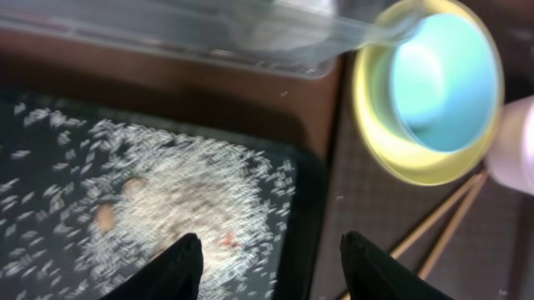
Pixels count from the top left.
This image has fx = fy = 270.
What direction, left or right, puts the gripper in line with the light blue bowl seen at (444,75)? right
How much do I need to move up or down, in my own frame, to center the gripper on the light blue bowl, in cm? up 1.9
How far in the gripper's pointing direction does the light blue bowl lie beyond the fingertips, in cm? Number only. 21.9
